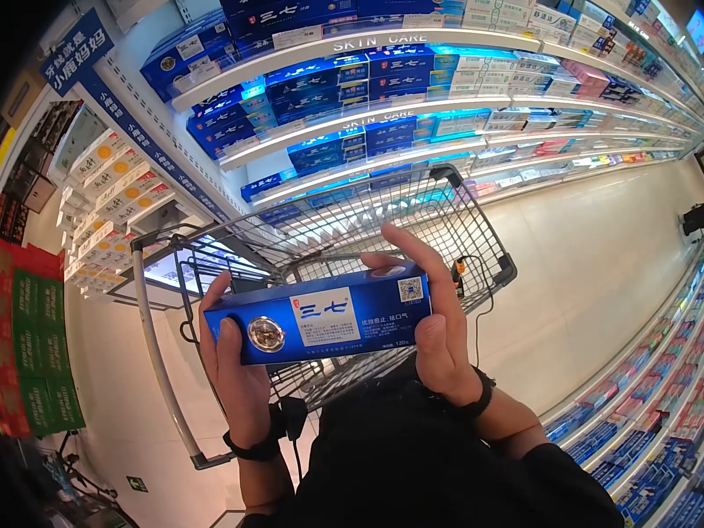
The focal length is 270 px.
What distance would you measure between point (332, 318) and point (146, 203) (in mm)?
625

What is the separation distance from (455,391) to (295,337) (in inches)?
5.69

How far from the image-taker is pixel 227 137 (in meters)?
0.57

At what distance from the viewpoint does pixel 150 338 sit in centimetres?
41.4

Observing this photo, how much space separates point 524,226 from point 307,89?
4.805ft

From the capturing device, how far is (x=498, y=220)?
148.1 cm

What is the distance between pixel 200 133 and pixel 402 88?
501 mm

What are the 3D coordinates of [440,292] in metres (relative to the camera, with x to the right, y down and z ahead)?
(0.061, 0.020, 0.181)

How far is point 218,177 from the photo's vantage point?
63.3 cm

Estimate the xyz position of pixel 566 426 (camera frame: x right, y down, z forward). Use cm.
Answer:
(106.6, 82.7, 85.2)

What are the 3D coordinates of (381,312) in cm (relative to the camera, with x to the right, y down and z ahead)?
(2.1, 3.4, 19.1)

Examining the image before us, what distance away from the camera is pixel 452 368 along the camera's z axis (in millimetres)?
183

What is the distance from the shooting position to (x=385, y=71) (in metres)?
0.51

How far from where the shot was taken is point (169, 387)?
395 mm

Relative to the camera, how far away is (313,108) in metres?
0.57

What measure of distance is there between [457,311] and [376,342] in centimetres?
6.4

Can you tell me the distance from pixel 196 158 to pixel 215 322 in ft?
1.63

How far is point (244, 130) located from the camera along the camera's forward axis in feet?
1.86
